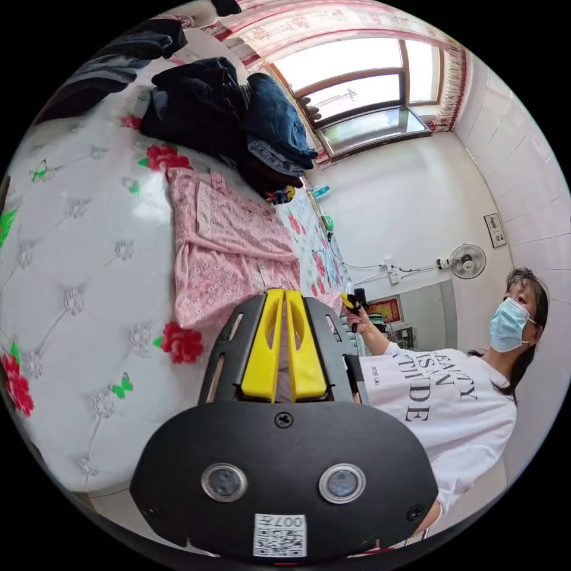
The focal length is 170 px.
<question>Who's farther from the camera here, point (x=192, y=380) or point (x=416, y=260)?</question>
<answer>Point (x=416, y=260).</answer>
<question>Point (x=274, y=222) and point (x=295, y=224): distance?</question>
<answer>Approx. 33.1 cm.</answer>
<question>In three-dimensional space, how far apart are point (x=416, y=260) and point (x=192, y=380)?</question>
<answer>Approx. 208.6 cm.</answer>
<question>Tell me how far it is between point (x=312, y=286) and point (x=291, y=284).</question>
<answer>Approx. 26.3 cm.</answer>
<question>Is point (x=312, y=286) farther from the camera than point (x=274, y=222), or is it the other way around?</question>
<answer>Point (x=312, y=286).</answer>
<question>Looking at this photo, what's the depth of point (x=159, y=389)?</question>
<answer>Approx. 17.3 cm.</answer>
